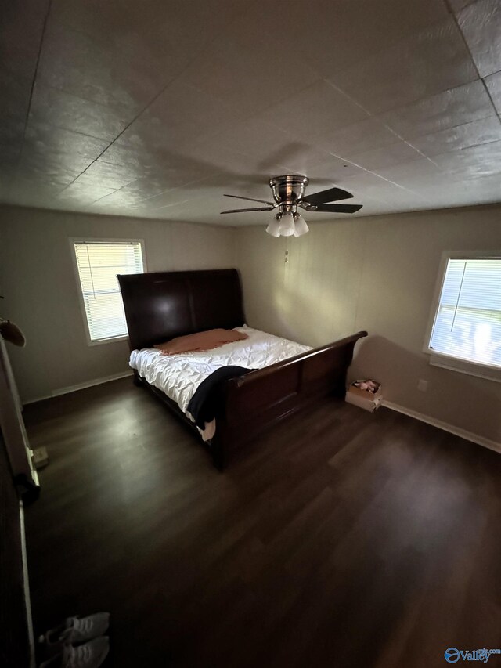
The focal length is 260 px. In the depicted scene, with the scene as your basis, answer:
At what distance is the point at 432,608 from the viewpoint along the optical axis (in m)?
1.42

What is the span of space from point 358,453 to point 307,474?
63 centimetres

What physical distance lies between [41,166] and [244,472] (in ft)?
8.59

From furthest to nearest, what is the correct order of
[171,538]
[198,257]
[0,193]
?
[198,257], [0,193], [171,538]

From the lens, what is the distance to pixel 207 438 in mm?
2160

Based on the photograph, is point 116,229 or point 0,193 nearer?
point 0,193

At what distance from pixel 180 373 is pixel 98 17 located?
244cm

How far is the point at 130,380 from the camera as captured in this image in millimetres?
3834

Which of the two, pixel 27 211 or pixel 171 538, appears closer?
pixel 171 538

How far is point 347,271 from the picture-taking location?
3377 mm

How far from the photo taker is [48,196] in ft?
7.64

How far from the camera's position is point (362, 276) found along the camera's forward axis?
3.25 meters

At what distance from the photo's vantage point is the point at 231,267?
4.86 m

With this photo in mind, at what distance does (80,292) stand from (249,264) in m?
2.64

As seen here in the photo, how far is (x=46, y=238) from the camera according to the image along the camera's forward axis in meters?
3.02

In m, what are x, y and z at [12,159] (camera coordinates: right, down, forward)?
(-1.31, -0.96, 1.42)

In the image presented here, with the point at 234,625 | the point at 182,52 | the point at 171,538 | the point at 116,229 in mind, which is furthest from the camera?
the point at 116,229

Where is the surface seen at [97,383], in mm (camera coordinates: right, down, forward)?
(-2191, 706, 3680)

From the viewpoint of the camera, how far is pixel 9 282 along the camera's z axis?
9.45 ft

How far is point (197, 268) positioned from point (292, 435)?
3.08 meters

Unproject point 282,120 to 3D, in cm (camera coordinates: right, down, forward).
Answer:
(12, -82, 99)

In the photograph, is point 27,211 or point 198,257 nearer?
point 27,211

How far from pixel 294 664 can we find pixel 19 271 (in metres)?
4.00
